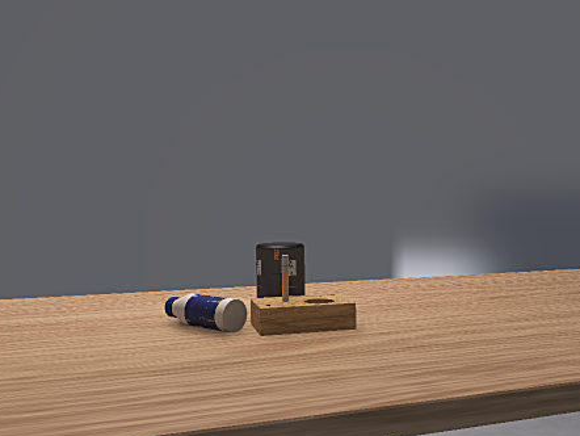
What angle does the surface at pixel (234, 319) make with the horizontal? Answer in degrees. 90
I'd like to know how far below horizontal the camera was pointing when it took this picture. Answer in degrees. 1
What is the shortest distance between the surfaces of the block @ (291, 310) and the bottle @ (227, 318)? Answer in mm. 10
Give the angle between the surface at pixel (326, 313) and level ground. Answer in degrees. 90
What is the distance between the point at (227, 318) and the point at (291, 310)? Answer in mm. 86
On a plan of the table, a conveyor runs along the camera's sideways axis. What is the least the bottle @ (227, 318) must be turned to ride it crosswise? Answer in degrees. 49
